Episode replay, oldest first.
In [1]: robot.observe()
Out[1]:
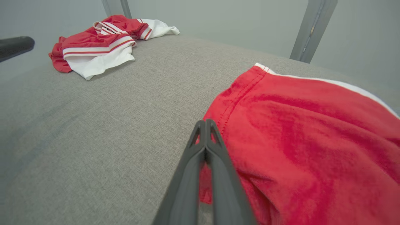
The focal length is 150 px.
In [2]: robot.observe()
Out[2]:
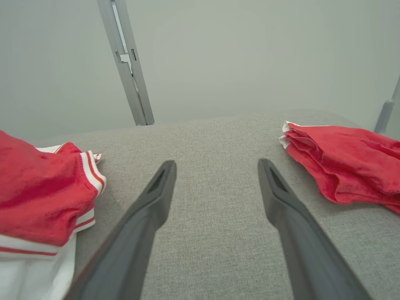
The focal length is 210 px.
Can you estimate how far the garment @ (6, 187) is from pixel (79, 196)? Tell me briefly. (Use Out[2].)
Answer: About 5.6 cm.
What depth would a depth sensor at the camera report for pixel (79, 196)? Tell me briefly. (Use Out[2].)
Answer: 20.3 cm, roughly.
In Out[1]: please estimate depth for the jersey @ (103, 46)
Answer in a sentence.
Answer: I'd estimate 30.4 cm.
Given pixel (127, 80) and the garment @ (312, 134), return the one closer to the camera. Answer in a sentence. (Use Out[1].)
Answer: The garment @ (312, 134) is closest.
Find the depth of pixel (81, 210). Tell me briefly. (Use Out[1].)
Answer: 12.9 cm, roughly.
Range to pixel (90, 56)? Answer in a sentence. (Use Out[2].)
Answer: It's about 67.6 cm away.
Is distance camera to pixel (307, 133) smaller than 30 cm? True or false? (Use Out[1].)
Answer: true
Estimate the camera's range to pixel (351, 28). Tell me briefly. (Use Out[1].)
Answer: Close to 43.1 cm.
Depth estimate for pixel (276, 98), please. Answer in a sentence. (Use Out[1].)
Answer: I'd say 13.0 cm.
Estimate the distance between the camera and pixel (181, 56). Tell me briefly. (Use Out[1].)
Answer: Maybe 30.8 cm.
